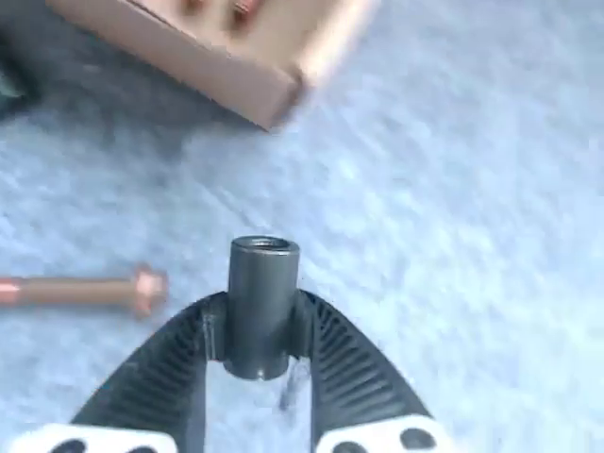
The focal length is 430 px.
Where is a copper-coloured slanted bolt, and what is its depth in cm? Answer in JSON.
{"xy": [139, 293], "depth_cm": 15.3}
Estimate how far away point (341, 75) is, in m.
0.172
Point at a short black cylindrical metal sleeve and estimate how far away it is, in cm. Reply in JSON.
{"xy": [262, 271], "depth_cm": 11.0}
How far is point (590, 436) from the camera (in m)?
0.200
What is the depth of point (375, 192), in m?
0.176
